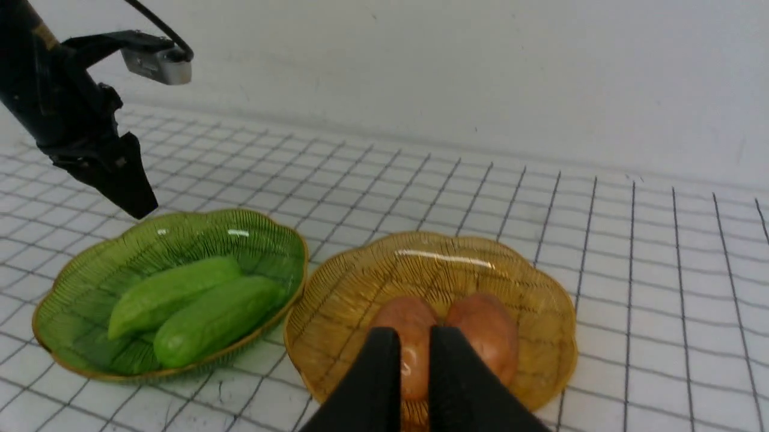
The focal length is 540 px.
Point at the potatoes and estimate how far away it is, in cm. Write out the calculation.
Location: (486, 330)
Edge pixels: (460, 300), (517, 359)
Size in pixels = √((517 − 460)² + (359 − 300)²) = 82 px
Real size ≈ 6.3 cm
Distance from the camera = focal length × real size / size in pixels = 540 × 6.3 / 82 = 41.5 cm
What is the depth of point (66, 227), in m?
0.681
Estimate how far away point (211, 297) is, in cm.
49.2
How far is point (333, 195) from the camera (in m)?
0.727
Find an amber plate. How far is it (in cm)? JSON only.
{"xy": [444, 258], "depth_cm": 55.4}
